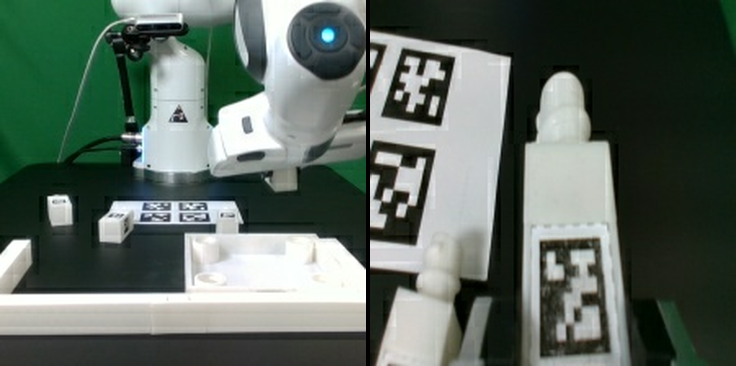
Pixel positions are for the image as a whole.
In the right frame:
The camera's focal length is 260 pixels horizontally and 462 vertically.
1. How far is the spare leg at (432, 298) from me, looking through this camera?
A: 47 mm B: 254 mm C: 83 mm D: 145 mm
D
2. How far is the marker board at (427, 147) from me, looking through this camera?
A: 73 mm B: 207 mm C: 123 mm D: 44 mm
B
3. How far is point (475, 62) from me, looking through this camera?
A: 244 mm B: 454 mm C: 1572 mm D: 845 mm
A
